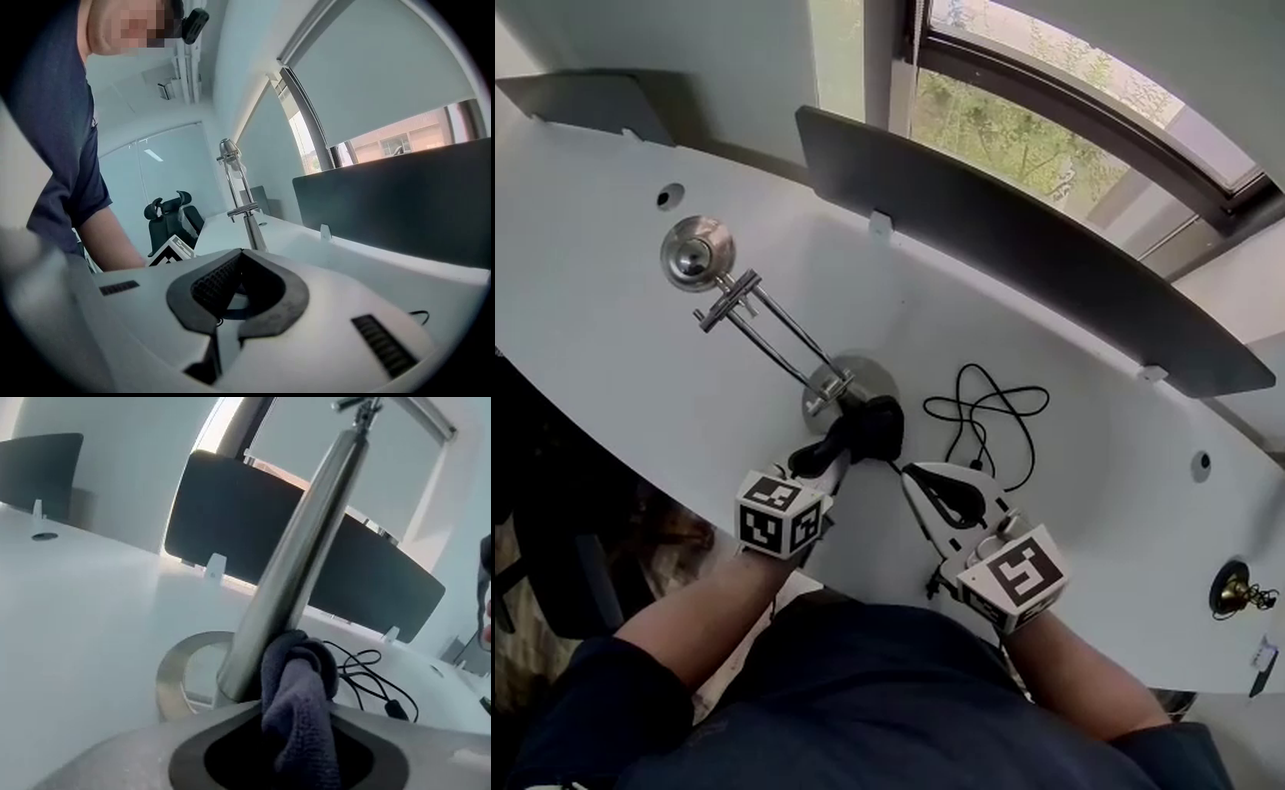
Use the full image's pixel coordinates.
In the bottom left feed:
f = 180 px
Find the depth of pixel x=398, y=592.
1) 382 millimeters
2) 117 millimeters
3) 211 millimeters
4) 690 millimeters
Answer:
1) 382 millimeters
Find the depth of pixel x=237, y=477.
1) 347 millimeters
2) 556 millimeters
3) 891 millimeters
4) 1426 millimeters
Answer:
1) 347 millimeters
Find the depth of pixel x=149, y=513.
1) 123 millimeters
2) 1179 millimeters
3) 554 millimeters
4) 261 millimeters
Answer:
3) 554 millimeters
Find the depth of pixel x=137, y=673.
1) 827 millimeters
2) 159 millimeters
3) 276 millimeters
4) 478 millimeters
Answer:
2) 159 millimeters
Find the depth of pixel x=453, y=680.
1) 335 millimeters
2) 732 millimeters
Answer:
1) 335 millimeters
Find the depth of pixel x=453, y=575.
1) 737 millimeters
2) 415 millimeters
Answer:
2) 415 millimeters
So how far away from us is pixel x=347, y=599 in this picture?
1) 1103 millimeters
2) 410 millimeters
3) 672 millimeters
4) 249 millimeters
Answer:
2) 410 millimeters
